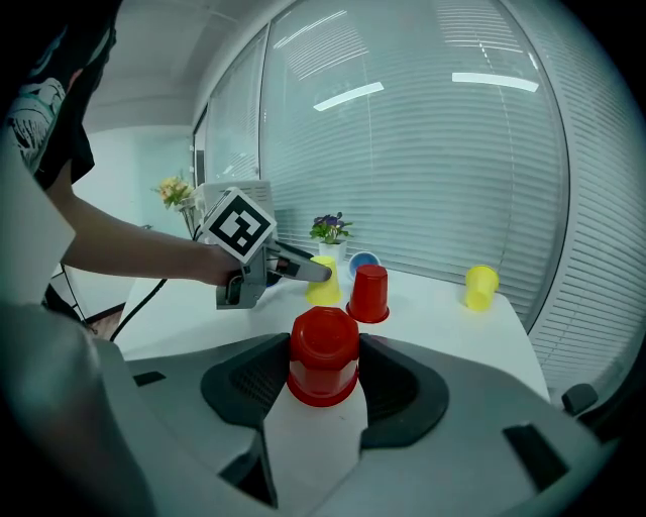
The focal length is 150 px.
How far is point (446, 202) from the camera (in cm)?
29.7
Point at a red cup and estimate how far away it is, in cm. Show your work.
Position in the image: (368, 300)
Endpoints: (352, 293), (387, 293)
Apparent size = 387 − 352 = 35 px
Real size ≈ 5.2 cm
Depth = focal length × real size / apparent size = 150 × 5.2 / 35 = 22.3 cm
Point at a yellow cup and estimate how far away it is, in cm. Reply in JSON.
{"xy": [321, 293], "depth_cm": 26.6}
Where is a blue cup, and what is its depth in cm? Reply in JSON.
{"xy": [364, 257], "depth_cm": 33.7}
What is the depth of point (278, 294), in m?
0.309
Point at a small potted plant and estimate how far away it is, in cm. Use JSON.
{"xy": [328, 226], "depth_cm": 40.4}
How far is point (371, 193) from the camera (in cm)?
40.7
